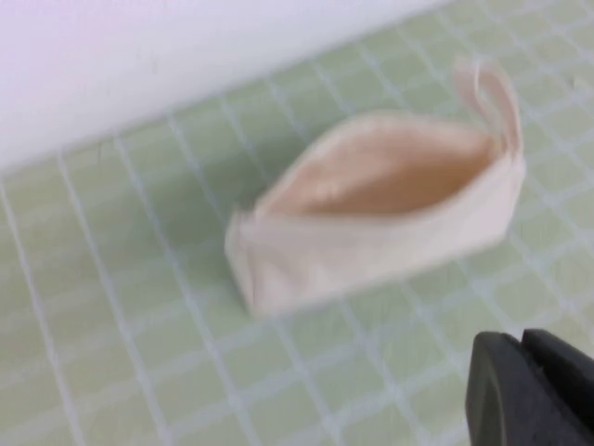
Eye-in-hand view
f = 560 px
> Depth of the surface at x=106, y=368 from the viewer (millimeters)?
382 millimeters
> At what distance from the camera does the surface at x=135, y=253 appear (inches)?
16.8 inches
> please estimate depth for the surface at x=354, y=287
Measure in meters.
0.380 meters
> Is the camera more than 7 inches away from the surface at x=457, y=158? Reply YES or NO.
YES
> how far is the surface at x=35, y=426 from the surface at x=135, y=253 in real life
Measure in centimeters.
13.5 centimeters
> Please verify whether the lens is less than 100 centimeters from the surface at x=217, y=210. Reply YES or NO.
YES
